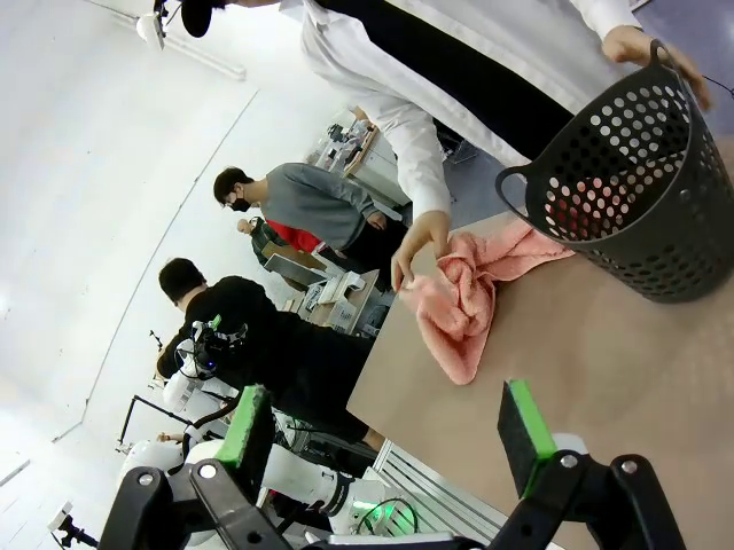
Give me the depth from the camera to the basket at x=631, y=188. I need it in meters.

About 0.50 meters from the camera.

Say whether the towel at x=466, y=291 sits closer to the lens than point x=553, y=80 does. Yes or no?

No

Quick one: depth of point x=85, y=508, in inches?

Maybe 125 inches.

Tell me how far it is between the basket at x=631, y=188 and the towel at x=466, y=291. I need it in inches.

Just about 15 inches.

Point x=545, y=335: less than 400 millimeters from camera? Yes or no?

No

